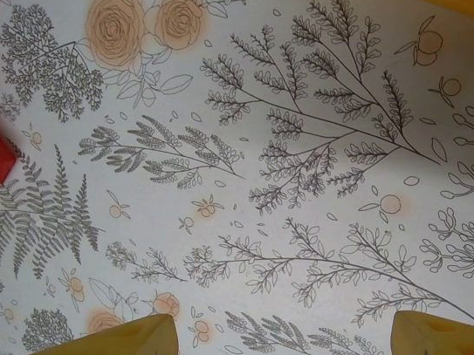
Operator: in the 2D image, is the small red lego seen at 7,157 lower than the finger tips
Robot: no
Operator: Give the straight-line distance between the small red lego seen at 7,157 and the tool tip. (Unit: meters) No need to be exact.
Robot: ~0.23 metres
